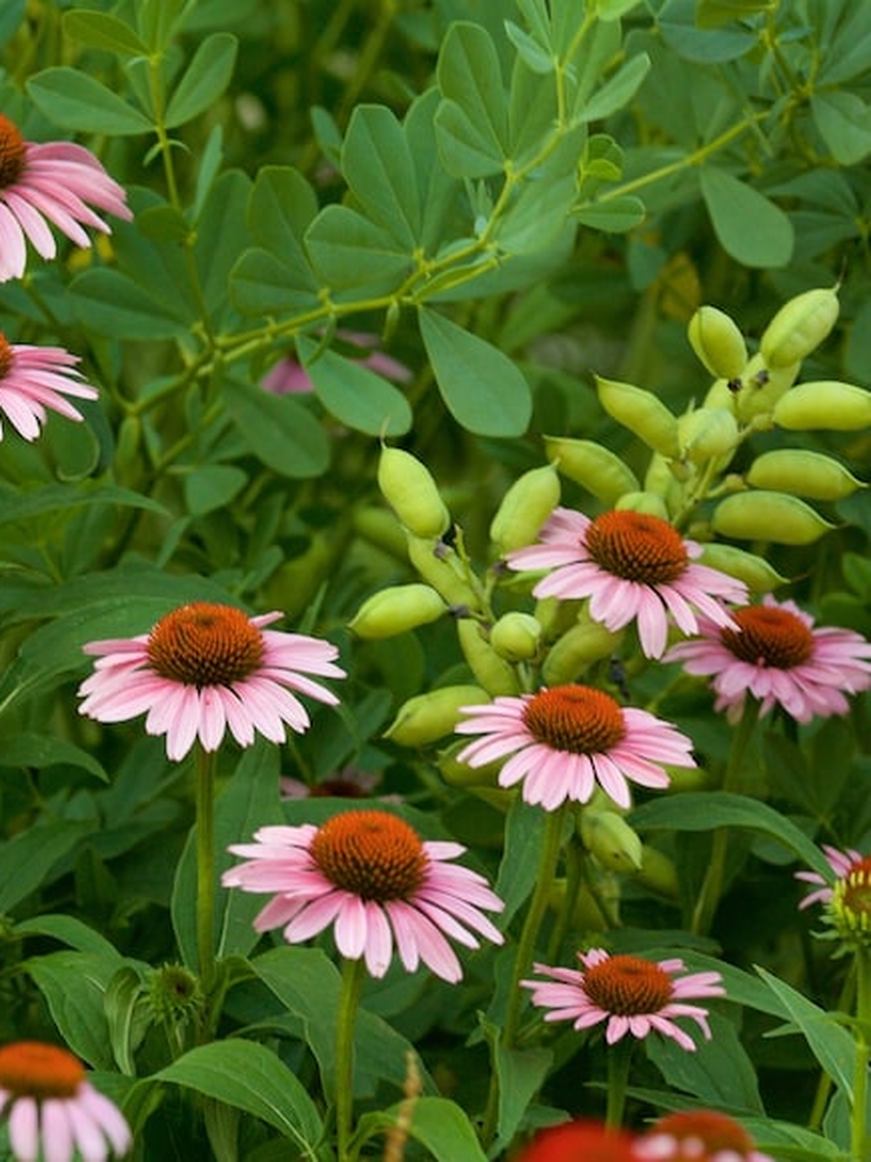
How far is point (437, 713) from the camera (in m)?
3.106
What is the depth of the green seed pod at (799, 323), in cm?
311.8
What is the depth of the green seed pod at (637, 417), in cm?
313.6
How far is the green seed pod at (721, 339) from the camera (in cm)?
312.9
